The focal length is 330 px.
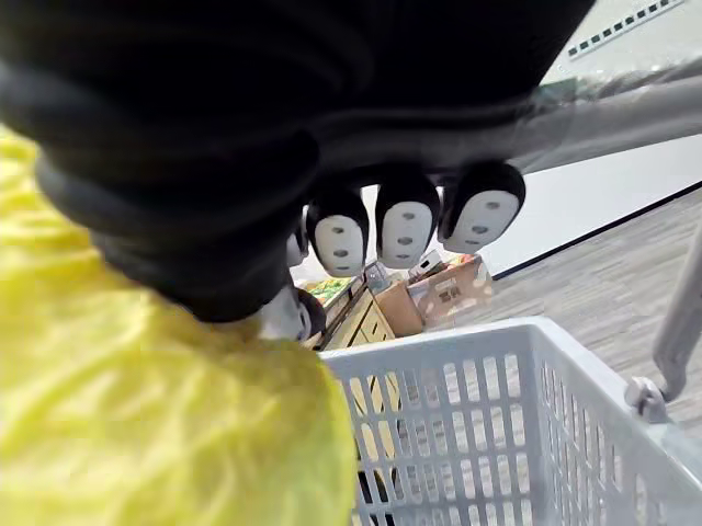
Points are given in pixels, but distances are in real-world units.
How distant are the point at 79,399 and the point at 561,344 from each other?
0.245 m

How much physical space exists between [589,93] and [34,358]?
12.9 cm

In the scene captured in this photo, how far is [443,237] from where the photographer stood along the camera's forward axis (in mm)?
102

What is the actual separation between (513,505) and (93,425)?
0.300 metres

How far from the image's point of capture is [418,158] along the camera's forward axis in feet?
0.271

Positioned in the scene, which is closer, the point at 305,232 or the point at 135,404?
the point at 135,404

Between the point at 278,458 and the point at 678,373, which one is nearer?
the point at 278,458

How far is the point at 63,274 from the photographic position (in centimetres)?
7.6

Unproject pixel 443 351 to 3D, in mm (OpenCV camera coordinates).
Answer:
(84, 63, 276)

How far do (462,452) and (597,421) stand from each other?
0.127 m

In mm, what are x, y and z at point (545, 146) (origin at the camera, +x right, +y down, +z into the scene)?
(49, -31, 80)

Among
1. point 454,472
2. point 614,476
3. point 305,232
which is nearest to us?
point 305,232

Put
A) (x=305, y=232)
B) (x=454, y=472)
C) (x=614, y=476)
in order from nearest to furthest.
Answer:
(x=305, y=232), (x=614, y=476), (x=454, y=472)

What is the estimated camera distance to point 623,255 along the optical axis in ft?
5.769

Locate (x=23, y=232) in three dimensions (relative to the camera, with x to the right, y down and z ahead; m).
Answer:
(-0.075, -0.010, 0.077)

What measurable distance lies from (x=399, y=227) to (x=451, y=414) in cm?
23.4

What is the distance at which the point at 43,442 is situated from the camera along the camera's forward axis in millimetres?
58

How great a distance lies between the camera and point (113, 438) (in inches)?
2.42

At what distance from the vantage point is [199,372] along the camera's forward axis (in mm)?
73

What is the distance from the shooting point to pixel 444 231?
10.0 cm

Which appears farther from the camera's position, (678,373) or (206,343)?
(678,373)

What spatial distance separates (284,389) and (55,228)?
0.068 metres

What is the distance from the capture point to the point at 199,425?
66 mm
